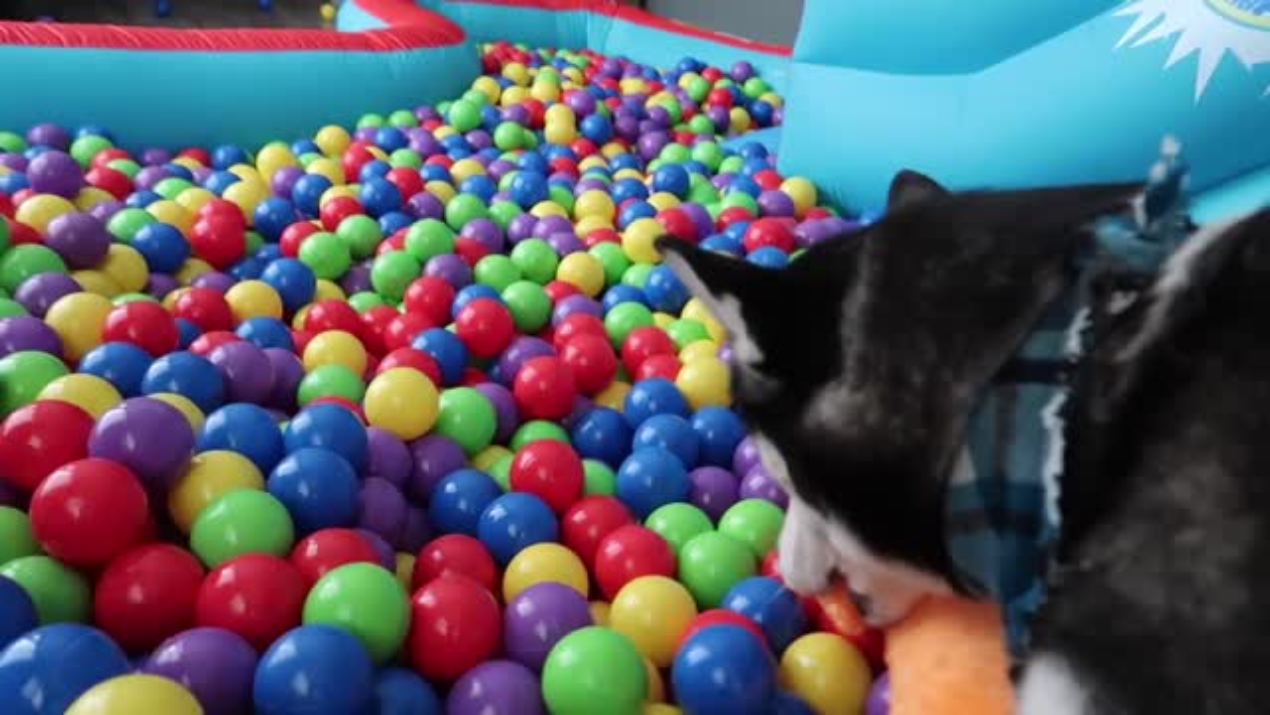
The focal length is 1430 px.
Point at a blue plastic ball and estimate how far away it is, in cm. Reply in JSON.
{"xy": [316, 489], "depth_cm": 83.1}
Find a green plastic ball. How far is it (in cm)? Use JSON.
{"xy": [243, 527], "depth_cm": 79.3}
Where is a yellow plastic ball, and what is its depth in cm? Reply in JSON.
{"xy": [209, 483], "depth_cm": 82.4}
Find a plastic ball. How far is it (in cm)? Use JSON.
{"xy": [90, 511], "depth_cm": 75.8}
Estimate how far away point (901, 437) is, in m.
0.555
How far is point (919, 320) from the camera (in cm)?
55.0
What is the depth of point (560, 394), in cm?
101.3
